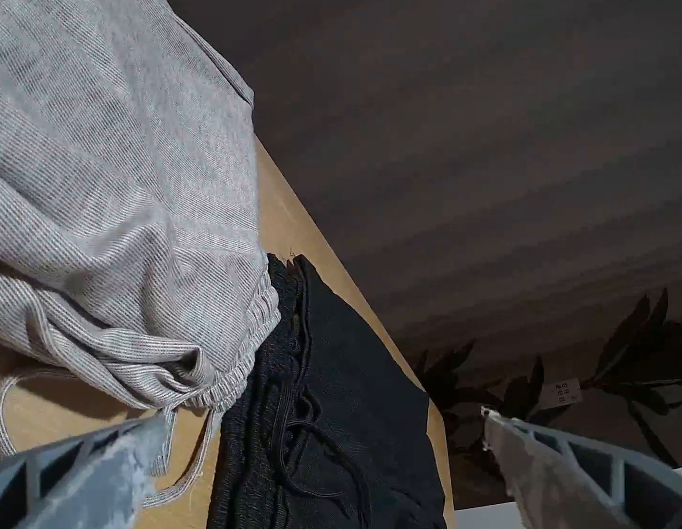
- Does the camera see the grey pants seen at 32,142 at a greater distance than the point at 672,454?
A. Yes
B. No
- B
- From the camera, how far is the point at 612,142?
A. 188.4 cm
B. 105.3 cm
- B
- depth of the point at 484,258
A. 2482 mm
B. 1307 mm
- B
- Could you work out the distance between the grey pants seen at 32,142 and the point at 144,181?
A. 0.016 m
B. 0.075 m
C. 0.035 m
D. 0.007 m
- B
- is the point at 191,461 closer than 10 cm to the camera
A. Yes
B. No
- B
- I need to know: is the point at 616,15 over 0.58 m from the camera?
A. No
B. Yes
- B
